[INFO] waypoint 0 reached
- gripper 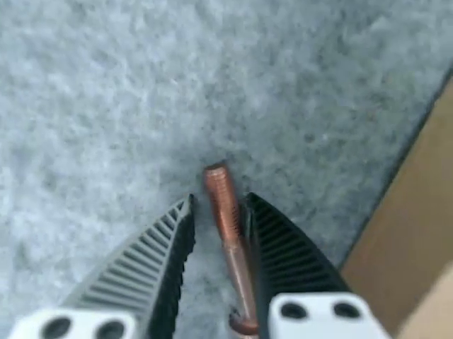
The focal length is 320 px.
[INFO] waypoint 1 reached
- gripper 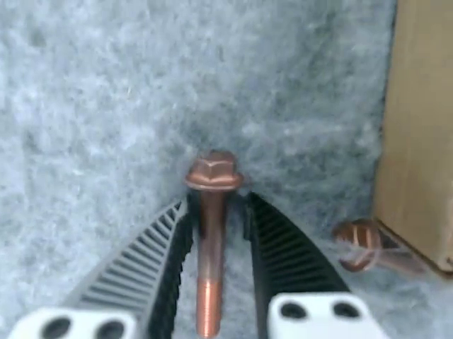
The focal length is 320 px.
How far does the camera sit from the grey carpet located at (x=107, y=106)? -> 11.2 centimetres
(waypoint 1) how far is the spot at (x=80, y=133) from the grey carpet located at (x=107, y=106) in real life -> 1.4 centimetres
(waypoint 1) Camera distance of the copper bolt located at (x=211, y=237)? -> 11.6 centimetres
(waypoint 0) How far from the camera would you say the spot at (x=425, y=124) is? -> 11.4 centimetres
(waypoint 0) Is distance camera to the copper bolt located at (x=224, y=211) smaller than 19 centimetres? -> yes
